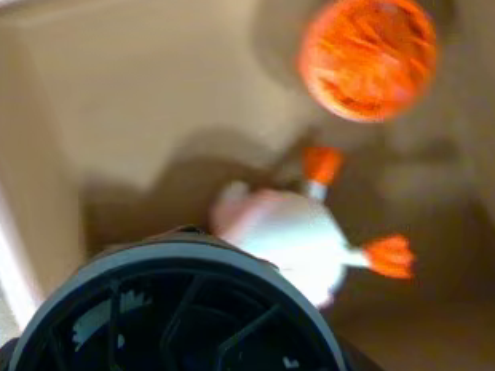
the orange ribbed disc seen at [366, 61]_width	5.1 centimetres
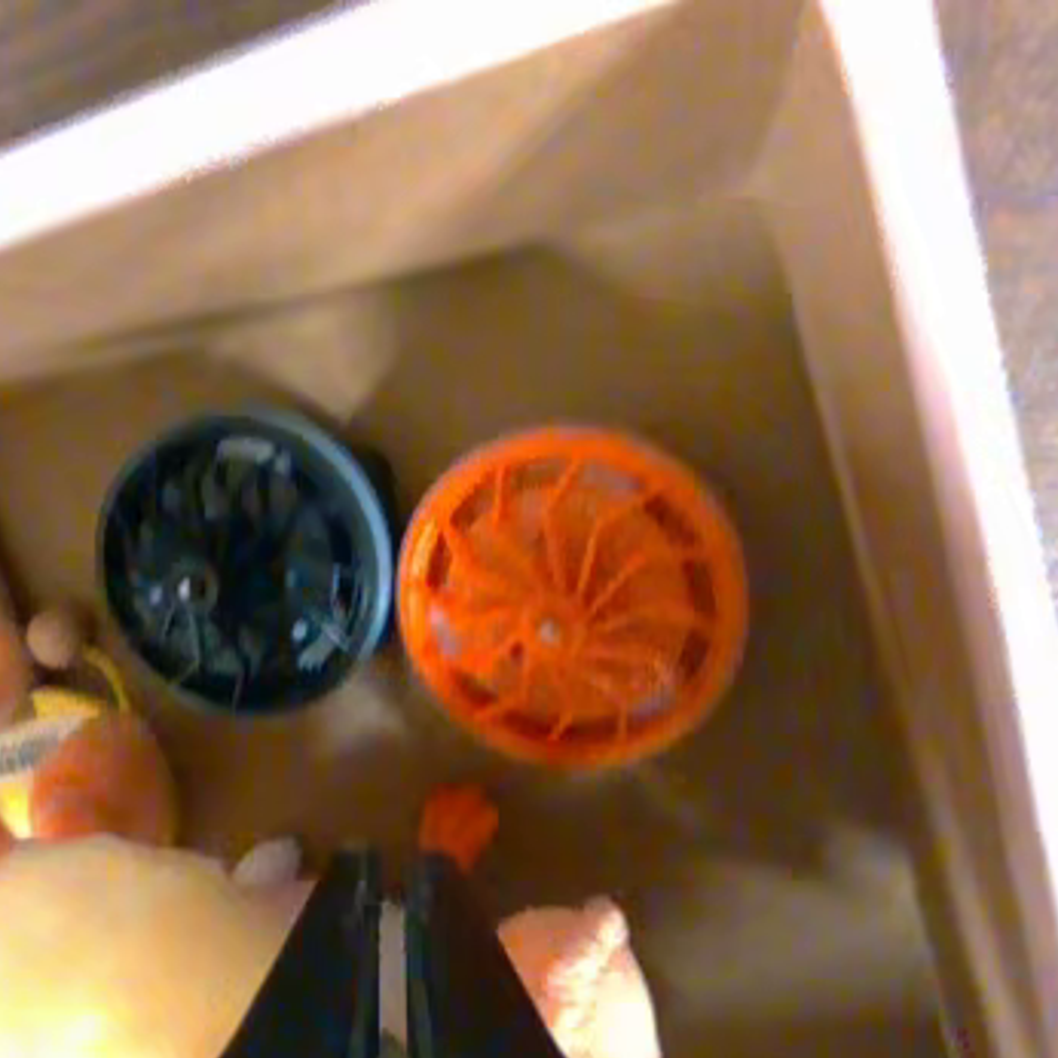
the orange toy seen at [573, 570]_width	5.0 centimetres
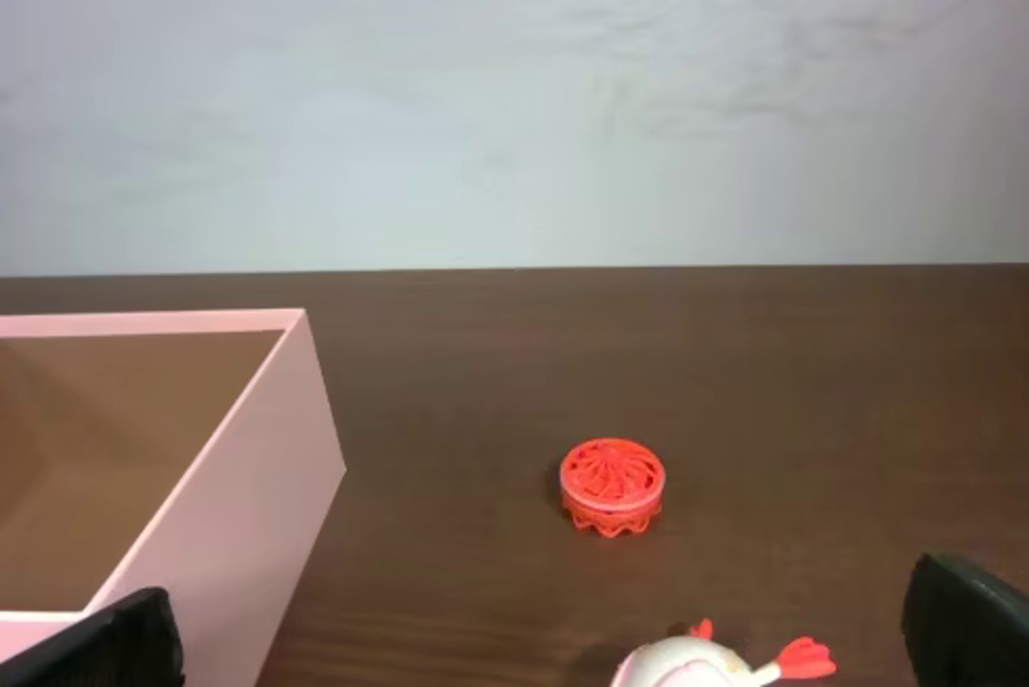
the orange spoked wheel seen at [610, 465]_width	4.9 centimetres
